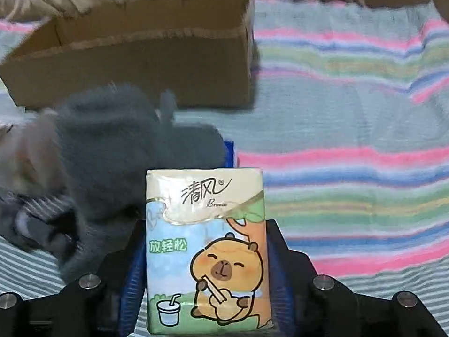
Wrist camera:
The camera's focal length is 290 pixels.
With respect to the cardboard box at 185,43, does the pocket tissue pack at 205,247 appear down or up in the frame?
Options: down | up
down

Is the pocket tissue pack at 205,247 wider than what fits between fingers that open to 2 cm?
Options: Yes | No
Yes

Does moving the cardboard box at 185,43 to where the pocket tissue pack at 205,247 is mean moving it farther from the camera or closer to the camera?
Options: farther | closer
closer

